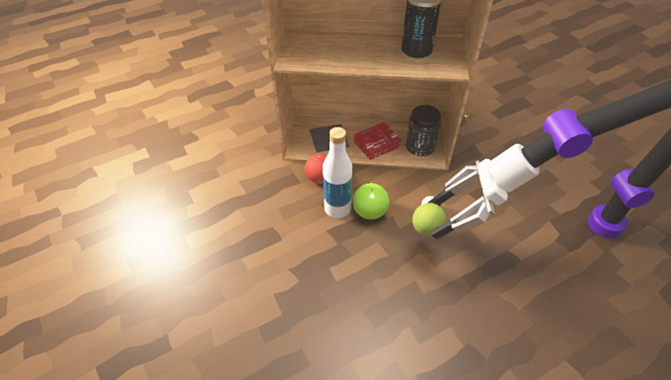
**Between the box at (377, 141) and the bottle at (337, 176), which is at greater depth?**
The box.

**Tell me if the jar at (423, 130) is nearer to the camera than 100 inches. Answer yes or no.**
Yes.

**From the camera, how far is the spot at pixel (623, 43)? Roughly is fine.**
58 inches.

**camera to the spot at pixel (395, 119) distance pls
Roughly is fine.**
48 inches.

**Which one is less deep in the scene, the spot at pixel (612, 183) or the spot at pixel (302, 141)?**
The spot at pixel (612, 183).

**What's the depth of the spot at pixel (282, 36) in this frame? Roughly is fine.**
41 inches.

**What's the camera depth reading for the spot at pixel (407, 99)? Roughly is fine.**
46 inches.

